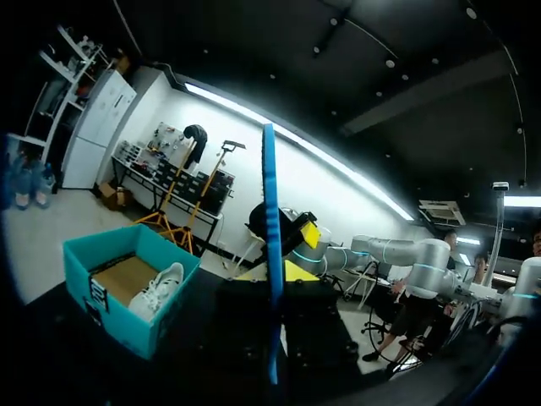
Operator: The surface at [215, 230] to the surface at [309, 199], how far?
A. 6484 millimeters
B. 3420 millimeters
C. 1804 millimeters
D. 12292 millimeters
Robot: C. 1804 millimeters
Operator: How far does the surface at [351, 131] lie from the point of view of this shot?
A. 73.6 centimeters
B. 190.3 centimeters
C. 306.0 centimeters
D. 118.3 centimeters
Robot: C. 306.0 centimeters
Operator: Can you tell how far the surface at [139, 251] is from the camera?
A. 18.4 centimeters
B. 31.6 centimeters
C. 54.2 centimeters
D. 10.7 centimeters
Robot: C. 54.2 centimeters
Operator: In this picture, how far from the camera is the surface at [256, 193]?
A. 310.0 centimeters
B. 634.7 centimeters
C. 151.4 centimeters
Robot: A. 310.0 centimeters
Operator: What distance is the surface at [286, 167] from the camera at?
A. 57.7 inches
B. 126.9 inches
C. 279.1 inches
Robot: B. 126.9 inches
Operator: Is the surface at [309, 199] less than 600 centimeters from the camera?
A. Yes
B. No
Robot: A. Yes
